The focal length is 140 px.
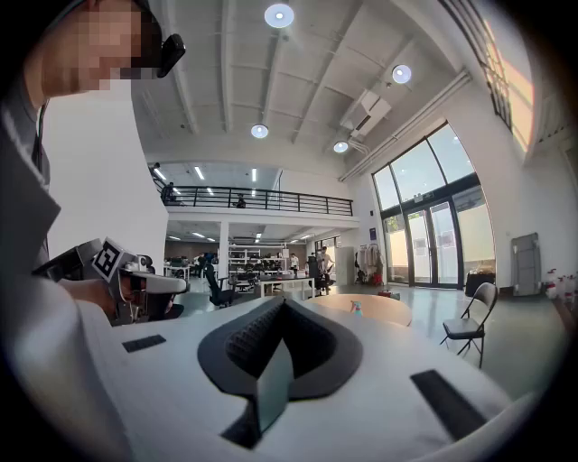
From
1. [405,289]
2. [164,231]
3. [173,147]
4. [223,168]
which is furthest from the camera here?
[223,168]

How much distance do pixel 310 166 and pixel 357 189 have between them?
7.102 ft

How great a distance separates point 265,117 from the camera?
378.2 centimetres

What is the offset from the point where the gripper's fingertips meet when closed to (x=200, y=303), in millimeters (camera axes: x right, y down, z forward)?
(-2133, 1813, 2774)

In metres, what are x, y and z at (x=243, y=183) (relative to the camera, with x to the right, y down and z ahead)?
(-2.350, -2.563, 7.178)

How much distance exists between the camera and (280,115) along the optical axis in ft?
12.619

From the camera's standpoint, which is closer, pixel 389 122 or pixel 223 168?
pixel 389 122

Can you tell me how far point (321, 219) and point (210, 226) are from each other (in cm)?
433.4

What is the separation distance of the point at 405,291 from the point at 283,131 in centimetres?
655.3

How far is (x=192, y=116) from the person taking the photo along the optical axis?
3381mm

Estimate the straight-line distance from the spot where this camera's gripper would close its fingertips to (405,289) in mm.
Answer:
4742

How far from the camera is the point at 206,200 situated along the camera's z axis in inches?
167.93

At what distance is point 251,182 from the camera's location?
713.8cm

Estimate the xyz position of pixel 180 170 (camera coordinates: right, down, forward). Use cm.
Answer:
(-523.7, -292.4, 547.9)

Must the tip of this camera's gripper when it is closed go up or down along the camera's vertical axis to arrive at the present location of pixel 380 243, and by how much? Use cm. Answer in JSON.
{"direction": "down", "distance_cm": 40.4}

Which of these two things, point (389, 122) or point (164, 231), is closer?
point (164, 231)

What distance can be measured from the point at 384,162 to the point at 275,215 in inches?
168.62

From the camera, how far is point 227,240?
3.852 metres

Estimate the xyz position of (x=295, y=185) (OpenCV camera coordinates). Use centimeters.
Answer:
(38.1, -171.3, 511.0)

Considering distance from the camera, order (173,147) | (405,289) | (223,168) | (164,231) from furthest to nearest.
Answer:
(223,168) > (173,147) > (405,289) > (164,231)

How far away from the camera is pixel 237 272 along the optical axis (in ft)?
12.722

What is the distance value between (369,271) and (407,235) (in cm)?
169.2

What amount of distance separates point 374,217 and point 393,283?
2403 mm

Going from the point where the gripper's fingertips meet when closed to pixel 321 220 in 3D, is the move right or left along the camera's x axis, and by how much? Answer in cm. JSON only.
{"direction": "right", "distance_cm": 127.8}

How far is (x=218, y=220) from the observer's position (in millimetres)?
3868

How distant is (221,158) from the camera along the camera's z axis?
4.365m

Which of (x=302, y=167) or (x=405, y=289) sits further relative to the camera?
(x=302, y=167)
